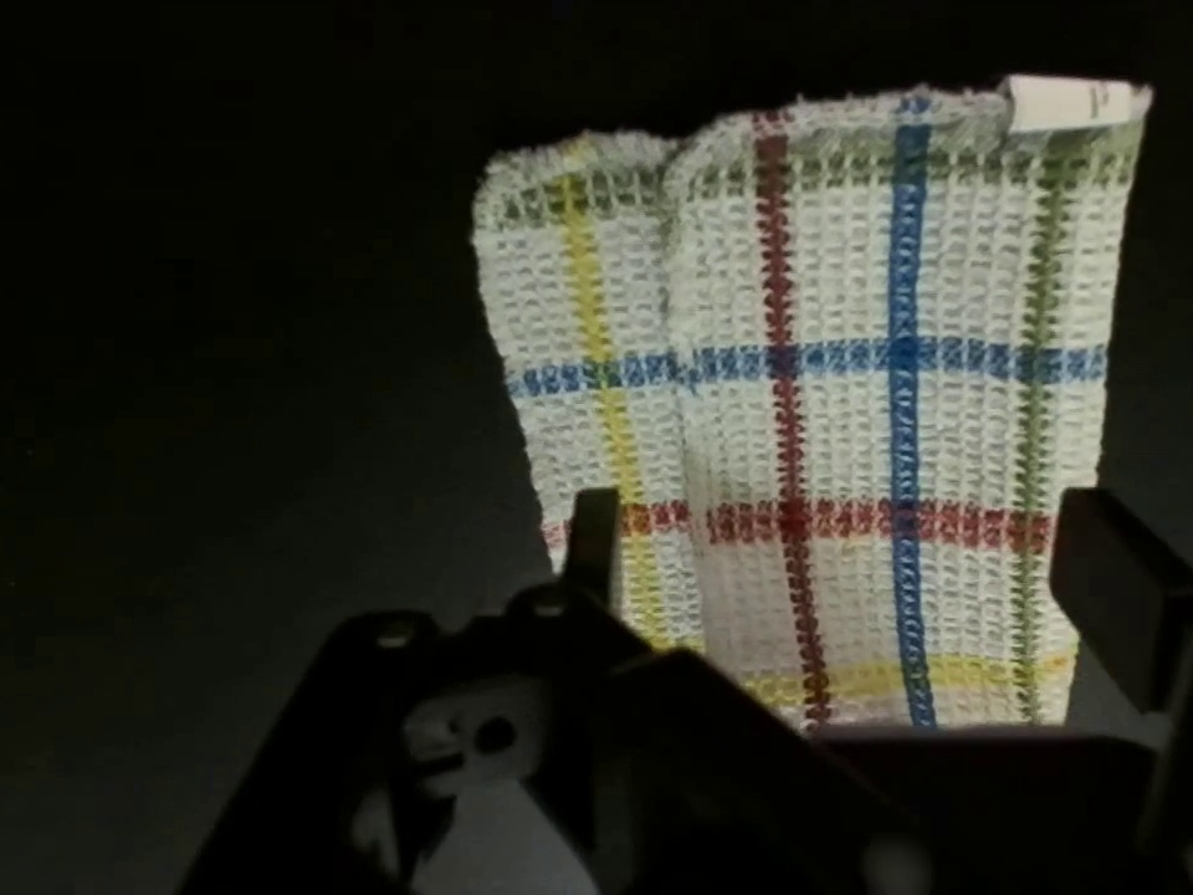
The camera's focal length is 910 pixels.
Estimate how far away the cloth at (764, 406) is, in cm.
22.3
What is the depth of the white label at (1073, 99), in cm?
18.4
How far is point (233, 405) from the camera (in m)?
0.238
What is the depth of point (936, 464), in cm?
23.2
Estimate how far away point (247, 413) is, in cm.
23.9
